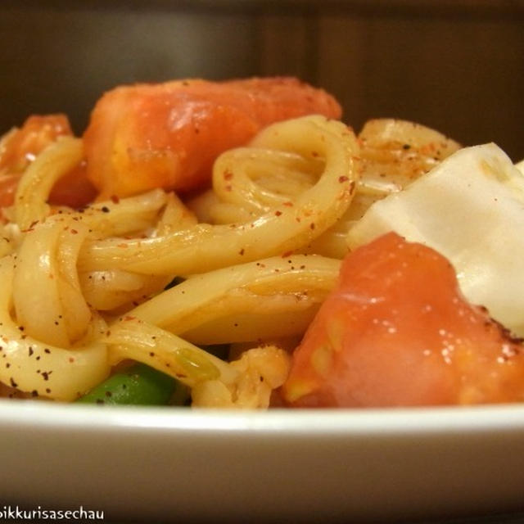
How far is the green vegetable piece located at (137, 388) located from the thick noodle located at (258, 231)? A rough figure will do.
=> Best guess: 4 cm.
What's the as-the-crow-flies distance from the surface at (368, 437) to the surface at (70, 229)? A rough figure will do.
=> Somewhere around 8 cm.
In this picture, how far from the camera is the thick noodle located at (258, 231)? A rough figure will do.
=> Roughly 22 cm.
